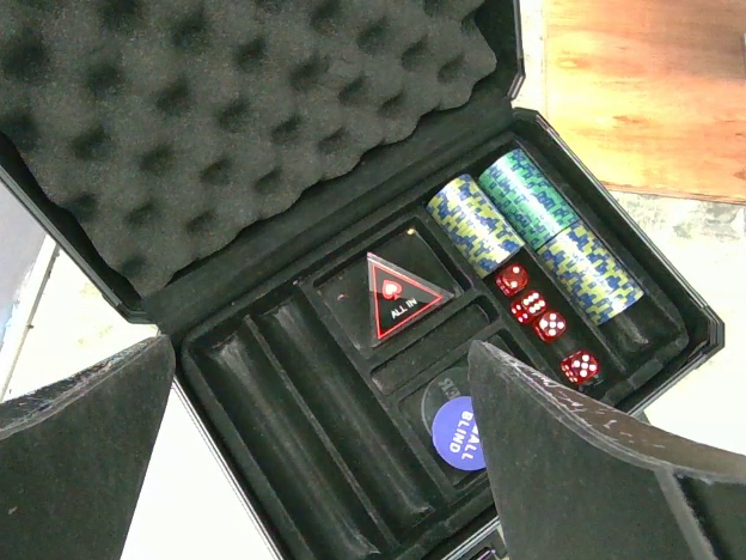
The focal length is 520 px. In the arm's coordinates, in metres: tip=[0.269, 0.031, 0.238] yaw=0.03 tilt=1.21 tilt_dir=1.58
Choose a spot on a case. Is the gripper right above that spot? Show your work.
Case: pixel (304, 395)
Where the gripper would land: (318, 415)
Error right in the image ≈ -0.010 m
Error up in the image ≈ 0.012 m
Image right, in the arm's axes = (cos(yaw), sin(yaw)) = (cos(0.03), sin(0.03)) = (1.000, 0.030)
Image up, in the arm's axes = (-sin(yaw), cos(yaw)) = (-0.030, 1.000)
Move = error right · image right + error up · image up = -0.010 · (1.000, 0.030) + 0.012 · (-0.030, 1.000) = (-0.010, 0.012) m
New position = tip + move = (0.269, 0.031) + (-0.010, 0.012) = (0.259, 0.043) m
Length of the move = √((-0.010)² + 0.012²) = 0.016 m
Lined up (within 0.02 m)? 0.016 < 0.02, so yes
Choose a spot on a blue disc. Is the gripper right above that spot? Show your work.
Blue disc: pixel (454, 427)
Where the gripper would land: (318, 415)
Error right in the image ≈ 0.091 m
Error up in the image ≈ -0.008 m
Image right, in the arm's axes = (cos(yaw), sin(yaw)) = (cos(0.03), sin(0.03)) = (1.000, 0.030)
Image up, in the arm's axes = (-sin(yaw), cos(yaw)) = (-0.030, 1.000)
Move = error right · image right + error up · image up = 0.091 · (1.000, 0.030) + (-0.008) · (-0.030, 1.000) = (0.091, -0.005) m
New position = tip + move = (0.269, 0.031) + (0.091, -0.005) = (0.360, 0.026) m
Length of the move = √(0.091² + (-0.005)²) = 0.091 m
Lined up (within 0.02 m)? 0.091 ≥ 0.02, so no
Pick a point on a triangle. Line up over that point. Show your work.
Triangle: pixel (405, 298)
Where the gripper would land: (318, 415)
Error right in the image ≈ 0.061 m
Error up in the image ≈ 0.082 m
Image right, in the arm's axes = (cos(yaw), sin(yaw)) = (cos(0.03), sin(0.03)) = (1.000, 0.030)
Image up, in the arm's axes = (-sin(yaw), cos(yaw)) = (-0.030, 1.000)
Move = error right · image right + error up · image up = 0.061 · (1.000, 0.030) + 0.082 · (-0.030, 1.000) = (0.059, 0.084) m
New position = tip + move = (0.269, 0.031) + (0.059, 0.084) = (0.328, 0.115) m
Length of the move = √(0.059² + 0.084²) = 0.103 m
Lined up already (within 0.02 m)? 0.103 ≥ 0.02, so no
